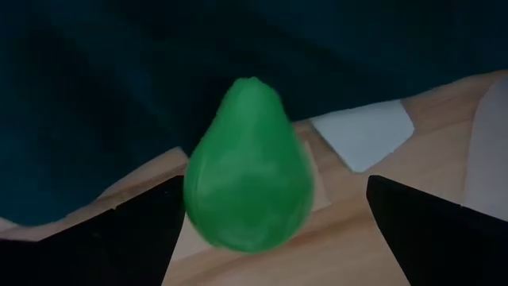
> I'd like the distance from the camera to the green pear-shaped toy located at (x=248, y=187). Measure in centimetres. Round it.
9
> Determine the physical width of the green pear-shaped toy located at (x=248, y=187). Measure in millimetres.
48
